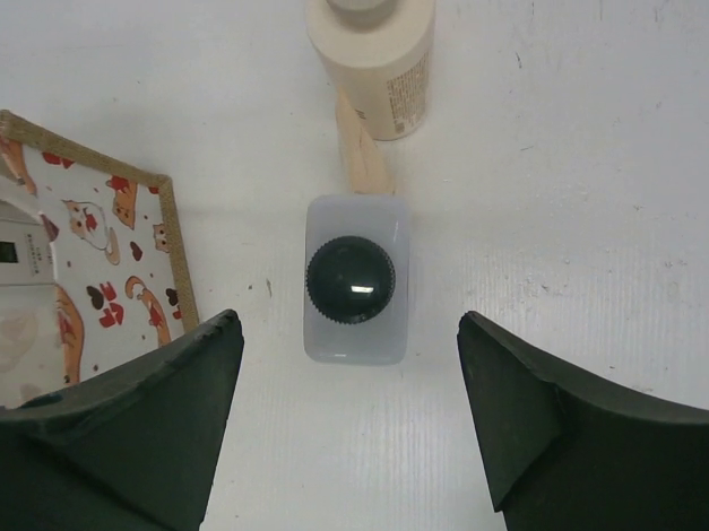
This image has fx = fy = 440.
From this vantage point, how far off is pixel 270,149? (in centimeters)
About 36.4 cm from the camera.

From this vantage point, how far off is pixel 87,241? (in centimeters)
About 26.7 cm from the camera.

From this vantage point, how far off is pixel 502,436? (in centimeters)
About 10.8 cm from the camera.

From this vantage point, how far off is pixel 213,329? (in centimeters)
About 12.2 cm from the camera.

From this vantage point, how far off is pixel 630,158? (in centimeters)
About 32.1 cm from the camera.

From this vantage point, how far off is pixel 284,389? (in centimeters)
About 35.7 cm from the camera.

